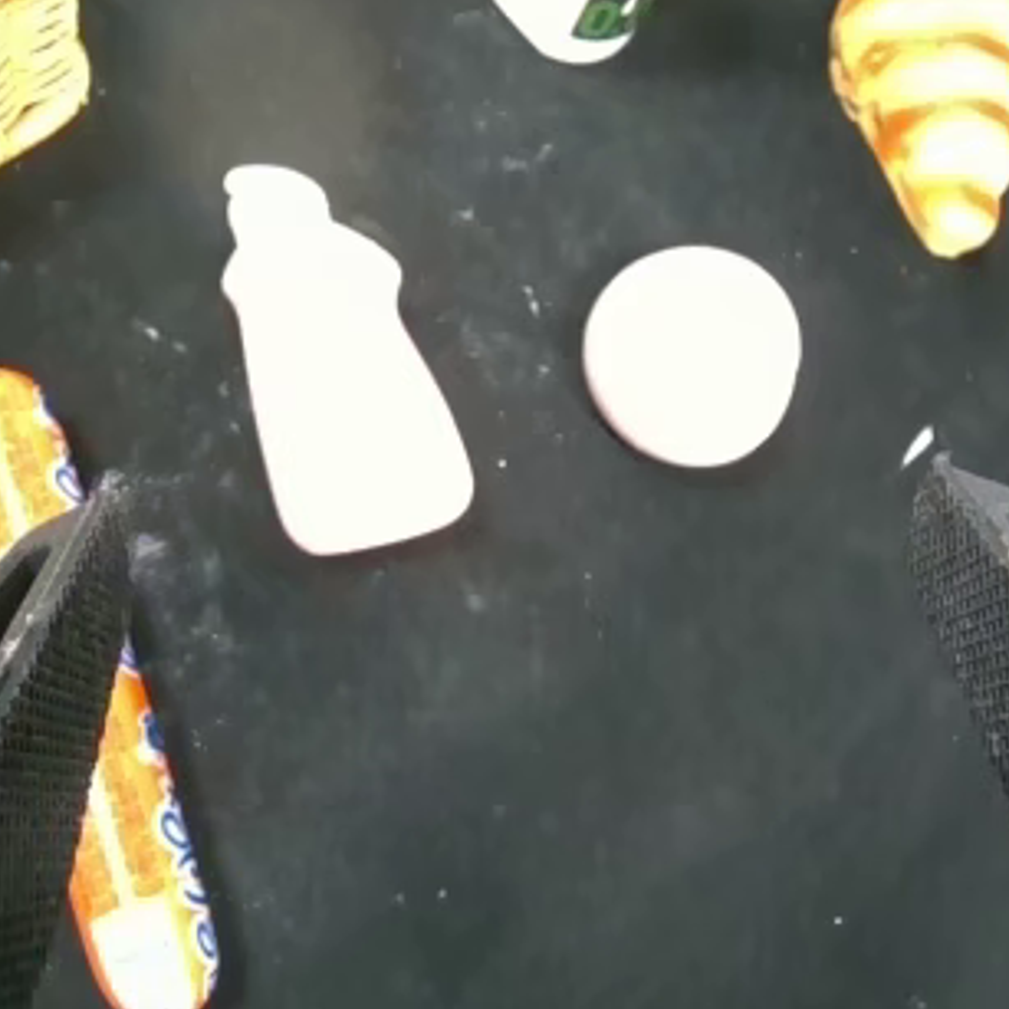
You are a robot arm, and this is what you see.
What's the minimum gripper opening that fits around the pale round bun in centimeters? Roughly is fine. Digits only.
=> 7
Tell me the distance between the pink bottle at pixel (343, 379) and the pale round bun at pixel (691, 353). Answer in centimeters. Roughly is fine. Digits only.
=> 11
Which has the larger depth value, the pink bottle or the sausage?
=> pink bottle
